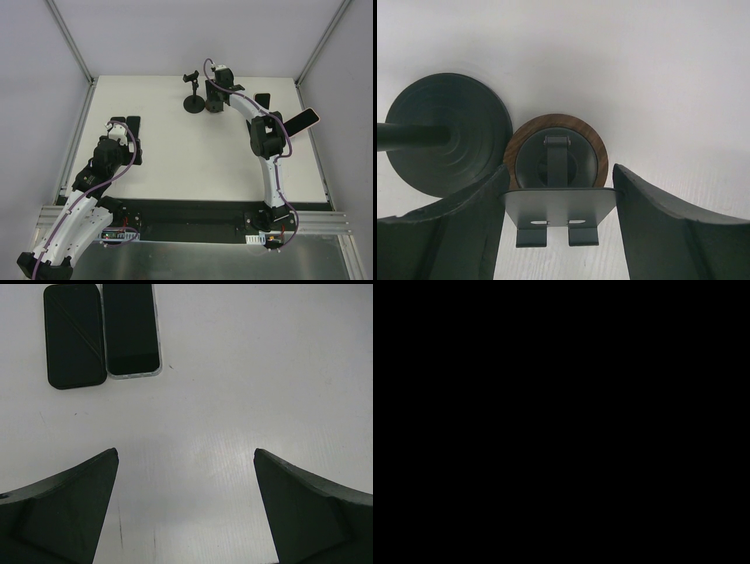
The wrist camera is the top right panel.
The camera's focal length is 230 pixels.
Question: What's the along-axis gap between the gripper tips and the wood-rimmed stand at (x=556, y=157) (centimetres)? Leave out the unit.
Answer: 1.5

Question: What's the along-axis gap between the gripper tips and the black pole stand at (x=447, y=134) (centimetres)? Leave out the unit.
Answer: 4.3

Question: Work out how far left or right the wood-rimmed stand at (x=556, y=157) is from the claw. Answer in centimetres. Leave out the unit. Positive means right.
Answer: -0.4

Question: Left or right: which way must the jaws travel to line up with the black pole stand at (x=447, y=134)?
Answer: left

